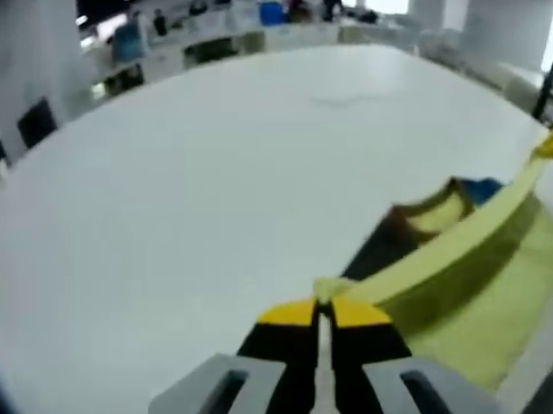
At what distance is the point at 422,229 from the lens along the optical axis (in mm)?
228

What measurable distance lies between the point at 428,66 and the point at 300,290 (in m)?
1.00

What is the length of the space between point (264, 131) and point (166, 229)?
230 millimetres

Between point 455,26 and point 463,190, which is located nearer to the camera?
point 463,190

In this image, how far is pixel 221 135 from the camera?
1.332 feet

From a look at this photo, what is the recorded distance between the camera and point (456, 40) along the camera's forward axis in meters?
2.28

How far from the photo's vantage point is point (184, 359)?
6.74 inches

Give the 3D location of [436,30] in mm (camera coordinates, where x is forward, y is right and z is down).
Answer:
(2538, 2488, -2969)

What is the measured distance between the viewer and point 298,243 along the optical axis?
242mm

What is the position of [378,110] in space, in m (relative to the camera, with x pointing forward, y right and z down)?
(0.428, 0.199, -0.195)

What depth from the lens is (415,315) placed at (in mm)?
148

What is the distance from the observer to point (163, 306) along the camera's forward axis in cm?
20.7

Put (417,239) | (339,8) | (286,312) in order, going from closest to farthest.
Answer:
(286,312)
(417,239)
(339,8)

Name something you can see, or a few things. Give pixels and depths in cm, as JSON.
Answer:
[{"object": "white table", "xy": [198, 226], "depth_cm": 27.1}, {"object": "yellow garment", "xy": [483, 272], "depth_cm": 16.6}]

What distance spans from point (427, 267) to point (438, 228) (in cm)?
13.7

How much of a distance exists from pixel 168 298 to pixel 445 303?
0.829ft

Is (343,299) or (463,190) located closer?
(343,299)

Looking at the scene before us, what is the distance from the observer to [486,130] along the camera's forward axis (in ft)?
1.21
